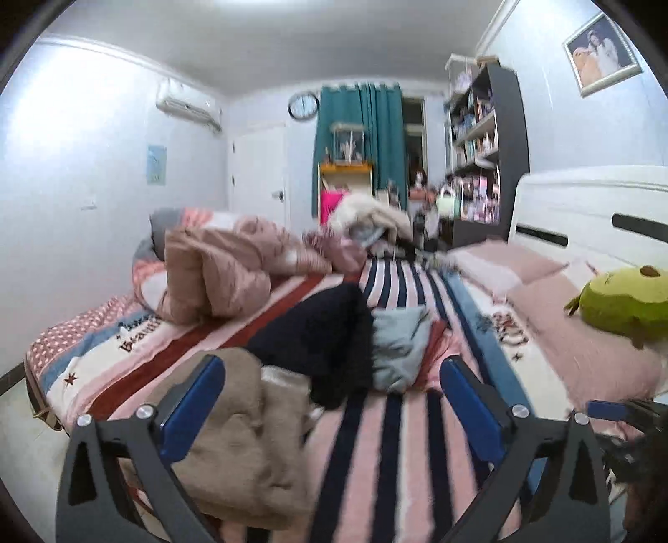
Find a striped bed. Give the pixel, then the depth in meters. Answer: (388, 450), 0.31 meters
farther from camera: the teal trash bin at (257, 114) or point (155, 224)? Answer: No teal trash bin visible
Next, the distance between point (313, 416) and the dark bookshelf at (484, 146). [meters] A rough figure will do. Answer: 2.12
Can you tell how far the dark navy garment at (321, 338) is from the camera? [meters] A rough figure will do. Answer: 0.43
